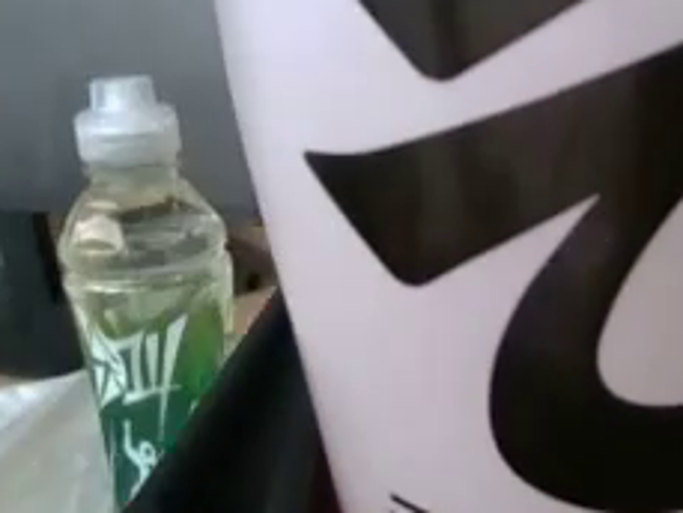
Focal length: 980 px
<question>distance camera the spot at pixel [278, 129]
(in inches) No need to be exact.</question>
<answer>3 in.</answer>
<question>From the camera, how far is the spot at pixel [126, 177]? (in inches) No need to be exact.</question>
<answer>17 in.</answer>
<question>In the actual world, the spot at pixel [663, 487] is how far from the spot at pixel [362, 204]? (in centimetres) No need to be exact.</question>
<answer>3 cm.</answer>
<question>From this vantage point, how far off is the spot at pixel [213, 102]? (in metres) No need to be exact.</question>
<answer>0.71 m.</answer>
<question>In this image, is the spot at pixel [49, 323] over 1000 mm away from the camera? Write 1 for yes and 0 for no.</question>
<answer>0</answer>
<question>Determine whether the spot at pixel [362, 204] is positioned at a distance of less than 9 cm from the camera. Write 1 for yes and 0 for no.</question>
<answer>1</answer>
